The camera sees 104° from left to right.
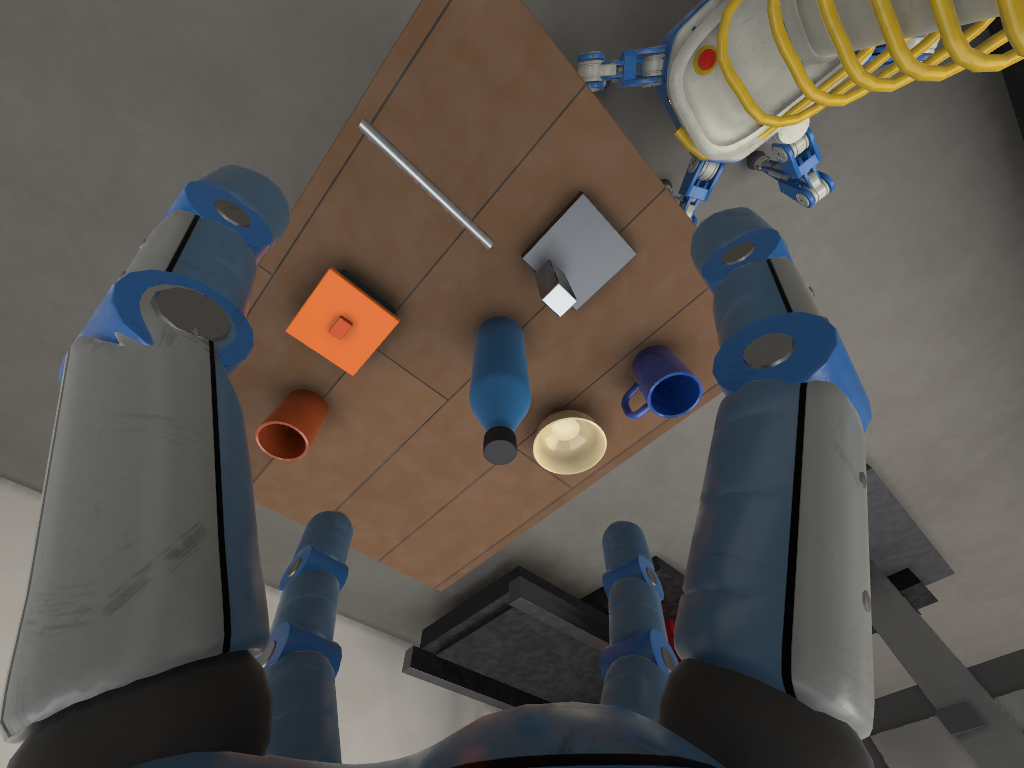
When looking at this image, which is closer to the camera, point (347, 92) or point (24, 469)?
point (347, 92)

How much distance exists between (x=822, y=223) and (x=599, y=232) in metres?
1.190

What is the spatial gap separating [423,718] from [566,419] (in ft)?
8.284

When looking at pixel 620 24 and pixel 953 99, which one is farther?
pixel 953 99

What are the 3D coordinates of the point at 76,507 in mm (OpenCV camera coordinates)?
(-43, 12, 40)

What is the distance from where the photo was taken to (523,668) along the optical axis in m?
2.134

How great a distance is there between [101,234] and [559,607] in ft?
7.020

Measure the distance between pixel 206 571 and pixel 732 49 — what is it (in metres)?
1.116

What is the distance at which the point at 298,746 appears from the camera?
0.271 feet

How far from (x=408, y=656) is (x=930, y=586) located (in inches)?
114.90

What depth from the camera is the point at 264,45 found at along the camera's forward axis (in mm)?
988

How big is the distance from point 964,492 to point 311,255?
9.272 feet

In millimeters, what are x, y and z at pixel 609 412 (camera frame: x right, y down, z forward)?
(153, 45, 631)

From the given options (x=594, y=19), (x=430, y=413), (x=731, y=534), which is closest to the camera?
(x=731, y=534)

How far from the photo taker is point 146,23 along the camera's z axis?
962mm

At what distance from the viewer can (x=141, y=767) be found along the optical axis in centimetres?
3.0

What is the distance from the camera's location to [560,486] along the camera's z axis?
0.713 metres

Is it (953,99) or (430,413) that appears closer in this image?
(430,413)

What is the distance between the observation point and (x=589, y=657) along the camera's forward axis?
2.091m

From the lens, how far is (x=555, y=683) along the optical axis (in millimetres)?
2233

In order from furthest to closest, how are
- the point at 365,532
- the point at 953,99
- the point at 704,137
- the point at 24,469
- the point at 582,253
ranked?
1. the point at 24,469
2. the point at 953,99
3. the point at 704,137
4. the point at 365,532
5. the point at 582,253

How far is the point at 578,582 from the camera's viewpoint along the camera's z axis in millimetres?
2185

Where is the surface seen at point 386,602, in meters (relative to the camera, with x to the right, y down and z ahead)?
(-0.695, 1.211, 2.236)
